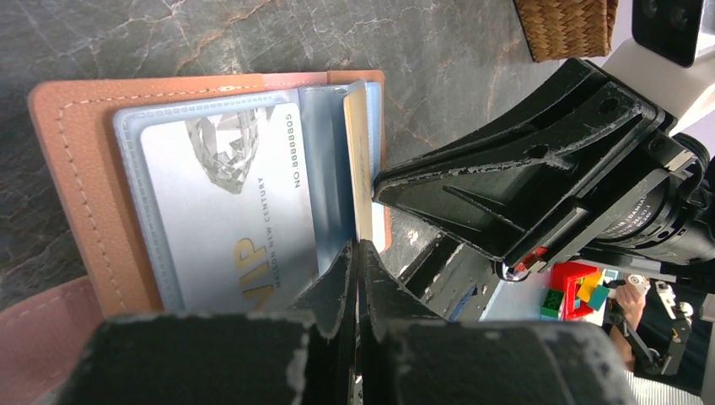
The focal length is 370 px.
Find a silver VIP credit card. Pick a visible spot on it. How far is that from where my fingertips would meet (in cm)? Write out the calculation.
Where the fingertips would meet: pixel (358, 249), depth ~ 14.9 cm
Silver VIP credit card: pixel (229, 235), depth ~ 12.4 cm
Forward = object depth - fingertip depth = 12.4 - 14.9 = -2.5 cm
Right of the fingertips ~ -4.3 cm
Down from the fingertips ~ -0.8 cm
Distance = sqrt(forward**2 + right**2 + down**2) = sqrt((-2.5)**2 + (-4.3)**2 + (-0.8)**2) = 5.0 cm
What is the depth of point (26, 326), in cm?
9.4
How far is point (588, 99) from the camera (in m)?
0.164
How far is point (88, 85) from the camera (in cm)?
9.2
